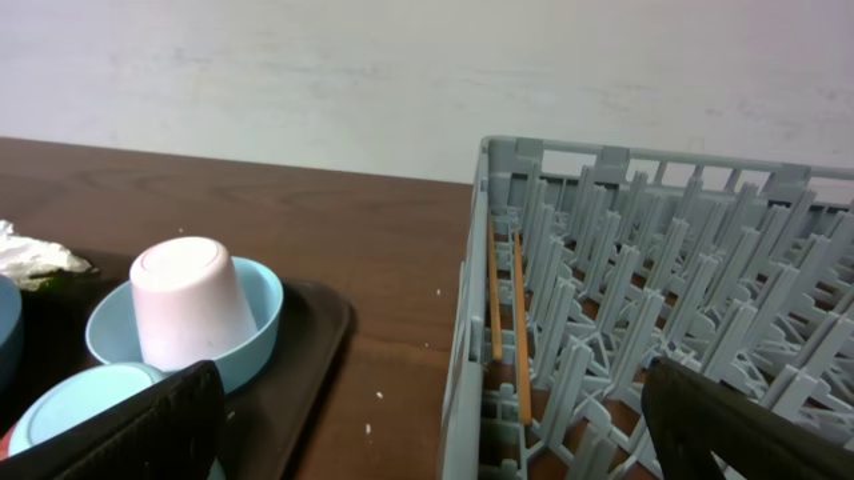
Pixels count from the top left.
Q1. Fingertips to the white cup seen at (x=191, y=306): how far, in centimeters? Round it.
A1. around 21 centimeters

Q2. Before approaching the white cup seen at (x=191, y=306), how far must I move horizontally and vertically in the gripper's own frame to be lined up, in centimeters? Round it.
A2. left 14 centimeters, down 7 centimeters

